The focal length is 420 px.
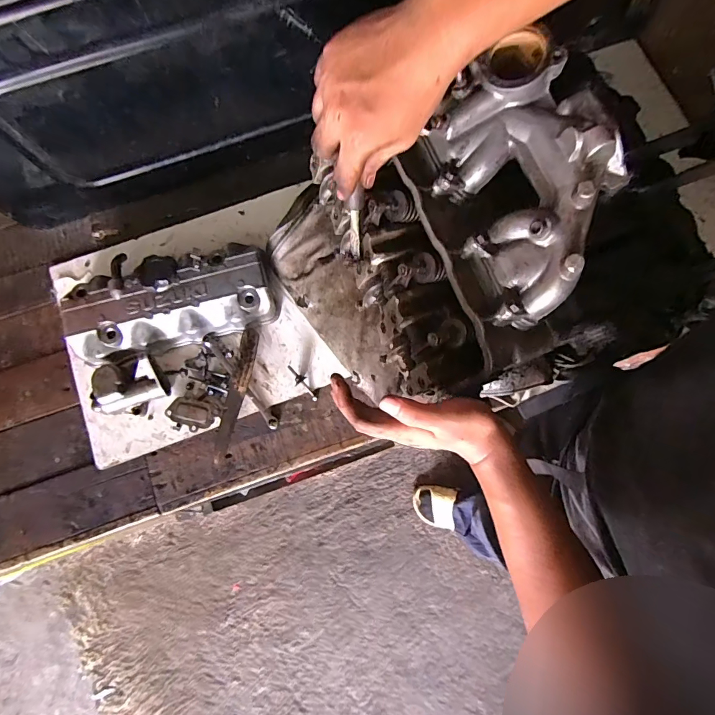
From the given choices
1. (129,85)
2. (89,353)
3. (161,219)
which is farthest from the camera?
(161,219)

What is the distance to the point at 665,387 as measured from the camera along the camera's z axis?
32.7 cm

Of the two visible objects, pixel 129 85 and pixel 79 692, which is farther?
pixel 79 692

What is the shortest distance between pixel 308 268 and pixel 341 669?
1.140 m

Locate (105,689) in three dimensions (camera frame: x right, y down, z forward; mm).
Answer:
(-705, 928, 1165)

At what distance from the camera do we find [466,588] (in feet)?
3.994

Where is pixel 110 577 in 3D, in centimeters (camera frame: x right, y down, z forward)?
(-71.5, 63.7, 120.4)

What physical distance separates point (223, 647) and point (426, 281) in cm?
125.9

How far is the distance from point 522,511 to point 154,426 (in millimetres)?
553

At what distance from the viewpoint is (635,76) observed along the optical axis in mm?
773

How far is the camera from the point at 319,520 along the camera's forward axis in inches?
49.29

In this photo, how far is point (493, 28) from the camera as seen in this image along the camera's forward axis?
0.266m

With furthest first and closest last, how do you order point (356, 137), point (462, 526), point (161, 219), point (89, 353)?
point (462, 526) > point (161, 219) > point (89, 353) > point (356, 137)

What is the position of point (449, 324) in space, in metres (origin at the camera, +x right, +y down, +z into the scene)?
(0.088, -0.031, 0.396)

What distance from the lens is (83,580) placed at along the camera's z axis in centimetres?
120.1

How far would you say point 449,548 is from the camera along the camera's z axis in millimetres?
1241

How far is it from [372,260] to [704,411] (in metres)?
0.297

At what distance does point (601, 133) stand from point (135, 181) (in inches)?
26.68

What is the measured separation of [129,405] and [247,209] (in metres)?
0.381

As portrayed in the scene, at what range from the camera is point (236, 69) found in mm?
578

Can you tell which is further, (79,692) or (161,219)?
(79,692)

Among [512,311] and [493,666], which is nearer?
[512,311]

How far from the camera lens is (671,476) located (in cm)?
26.9
